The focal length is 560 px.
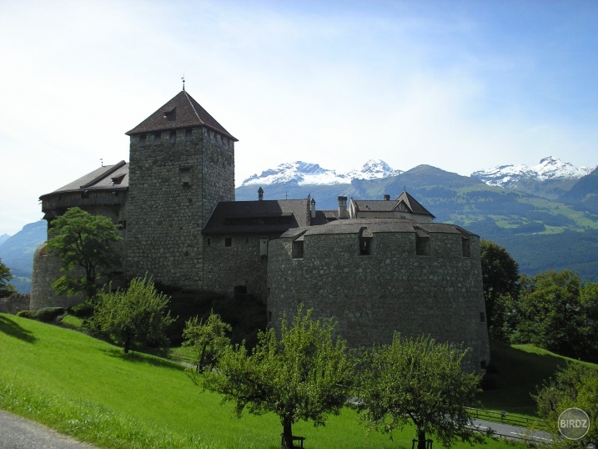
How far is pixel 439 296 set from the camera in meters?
36.1

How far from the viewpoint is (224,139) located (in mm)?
50255

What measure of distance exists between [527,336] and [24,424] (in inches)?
1918

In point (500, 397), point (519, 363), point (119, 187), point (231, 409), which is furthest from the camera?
point (119, 187)

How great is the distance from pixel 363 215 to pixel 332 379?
113 ft

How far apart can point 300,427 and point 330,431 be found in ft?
4.63

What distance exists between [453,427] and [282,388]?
7596 millimetres

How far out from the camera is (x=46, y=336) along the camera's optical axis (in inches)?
1337

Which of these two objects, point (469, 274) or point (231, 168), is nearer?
point (469, 274)

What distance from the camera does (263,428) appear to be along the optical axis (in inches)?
976

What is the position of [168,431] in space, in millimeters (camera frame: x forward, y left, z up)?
(18862, 4394, -6971)

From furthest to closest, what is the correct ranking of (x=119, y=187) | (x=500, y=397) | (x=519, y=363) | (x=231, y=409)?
(x=119, y=187), (x=519, y=363), (x=500, y=397), (x=231, y=409)

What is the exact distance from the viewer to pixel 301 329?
23.2m

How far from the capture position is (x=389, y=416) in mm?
24856

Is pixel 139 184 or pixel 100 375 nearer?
pixel 100 375

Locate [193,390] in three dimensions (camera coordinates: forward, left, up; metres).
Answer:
(28.13, 5.33, -8.38)

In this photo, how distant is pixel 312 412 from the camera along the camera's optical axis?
20375mm

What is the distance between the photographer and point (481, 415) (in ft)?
99.1

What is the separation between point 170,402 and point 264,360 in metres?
6.31

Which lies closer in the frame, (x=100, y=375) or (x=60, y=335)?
(x=100, y=375)

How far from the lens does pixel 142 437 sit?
15917 mm

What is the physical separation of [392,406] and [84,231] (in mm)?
28768

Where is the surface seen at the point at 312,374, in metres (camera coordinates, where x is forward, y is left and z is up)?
(21.50, -0.51, -5.76)
